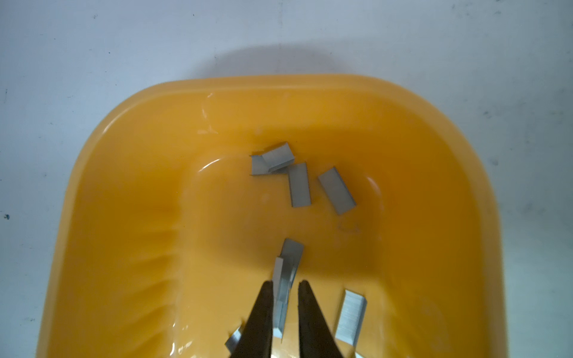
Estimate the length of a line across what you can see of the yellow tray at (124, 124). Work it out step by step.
Physical size ≈ 16.0 cm
Edge pixels: (61, 216), (498, 216)
Size in pixels = 498 - 61 = 437 px
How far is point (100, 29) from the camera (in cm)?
18.1
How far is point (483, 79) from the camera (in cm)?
12.4
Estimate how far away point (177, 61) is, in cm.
16.3
